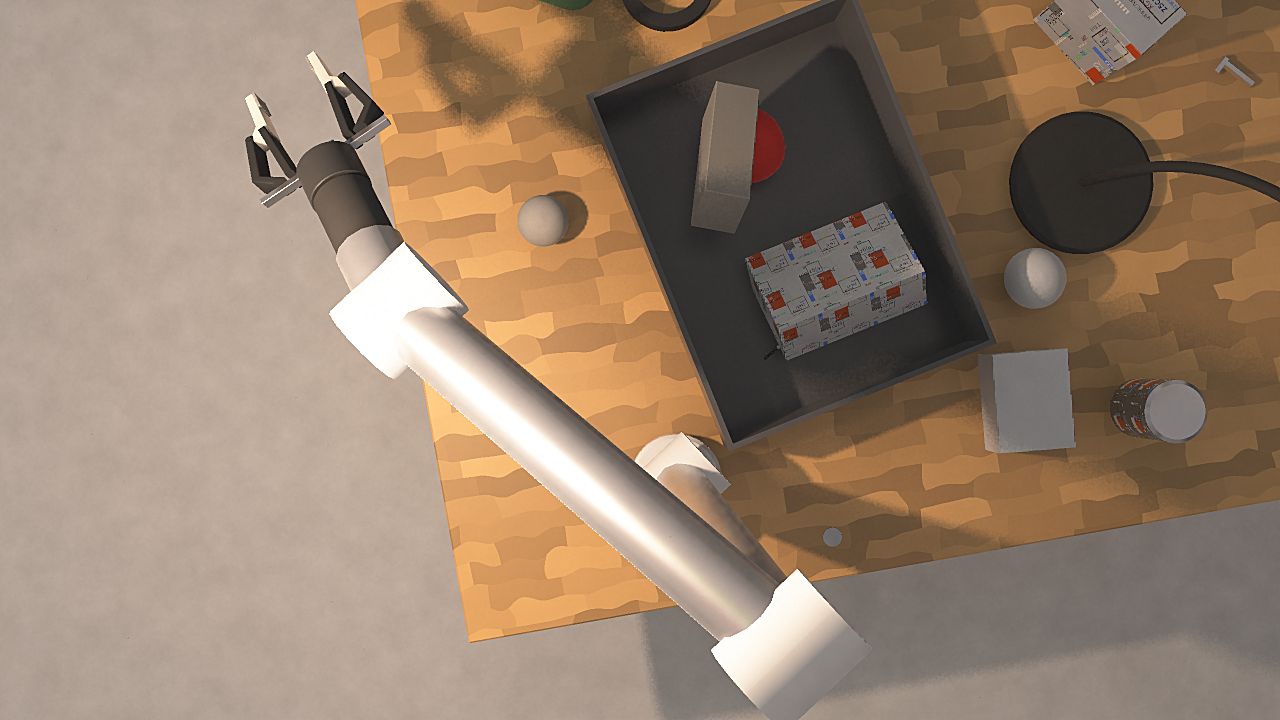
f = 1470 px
From where this photo was taken, how far away is the hex key near <1233, 71>?
Roughly 1.64 m
From where this photo was taken, how far away is the box near <837, 280>?
Roughly 1.55 m
From where this photo was taken, how far away is the block near <725, 157>?
Roughly 1.46 m
From where this photo was taken, how far away is the coin near <832, 537>?
Roughly 1.65 m
From where this photo was taken, how far away is point <899, 201>?
Roughly 1.65 m
From where this photo was taken, how far away is point <28, 426>?
Roughly 2.26 m
If I'm looking through this camera, how far away is point <732, 170>?
Roughly 1.46 m
I'd like to know which is nearer the camera: point <338, 675> or point <693, 10>.
Point <693, 10>
